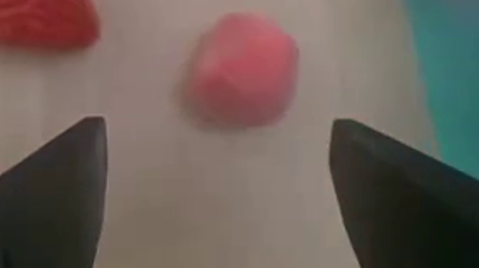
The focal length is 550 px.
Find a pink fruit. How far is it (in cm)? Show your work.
Location: (242, 74)
Opposite edges: (229, 125), (261, 17)
Size in pixels = √((261 - 229)² + (125 - 17)²) = 113 px
True size ≈ 3.2 cm
Distance = focal length × true size / size in pixels = 550 × 3.2 / 113 = 15.6 cm
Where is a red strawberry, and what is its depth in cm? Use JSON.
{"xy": [30, 2], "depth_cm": 13.2}
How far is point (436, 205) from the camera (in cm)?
7.0
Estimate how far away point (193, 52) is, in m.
0.17
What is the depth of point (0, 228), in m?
0.07
